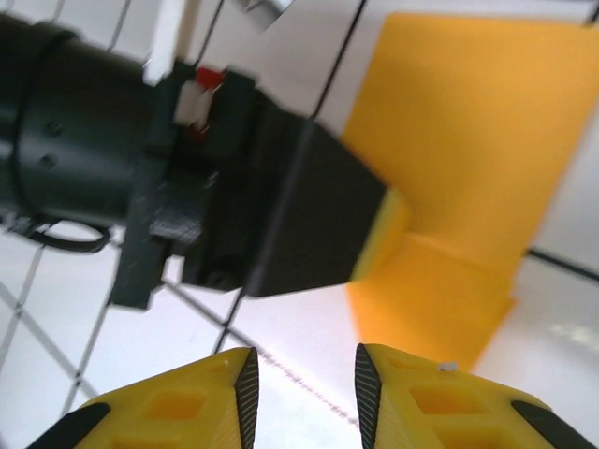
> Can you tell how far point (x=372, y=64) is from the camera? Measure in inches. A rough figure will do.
The camera is 7 inches from point (x=372, y=64).
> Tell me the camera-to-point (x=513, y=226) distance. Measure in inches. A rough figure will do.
Roughly 6 inches.
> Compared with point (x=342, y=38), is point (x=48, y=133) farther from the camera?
no
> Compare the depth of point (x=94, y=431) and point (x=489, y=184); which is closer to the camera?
Going with point (x=94, y=431).
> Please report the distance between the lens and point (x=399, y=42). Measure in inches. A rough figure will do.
Maybe 7 inches.
